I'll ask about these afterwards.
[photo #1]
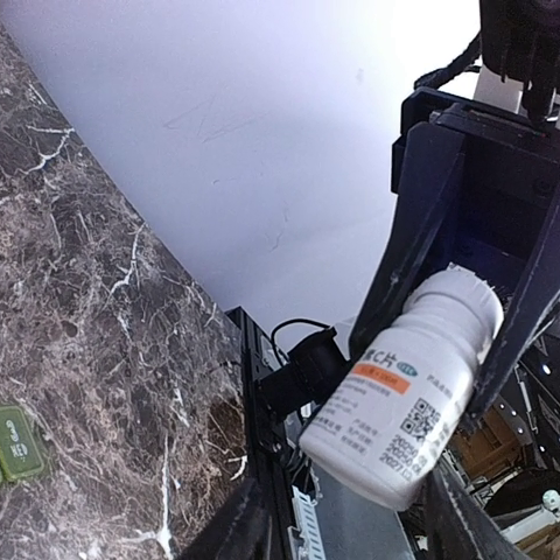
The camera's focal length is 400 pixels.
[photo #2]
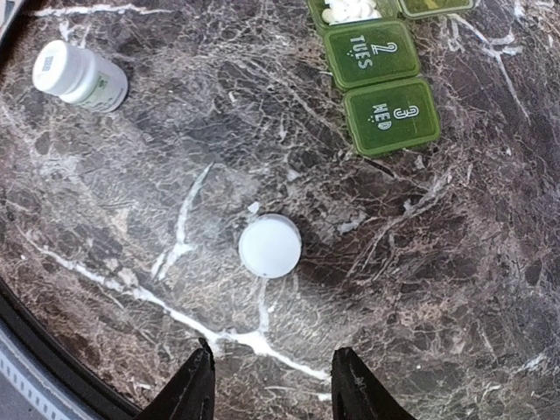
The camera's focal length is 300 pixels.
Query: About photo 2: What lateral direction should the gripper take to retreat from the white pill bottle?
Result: Right.
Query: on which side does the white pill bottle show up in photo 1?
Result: Right.
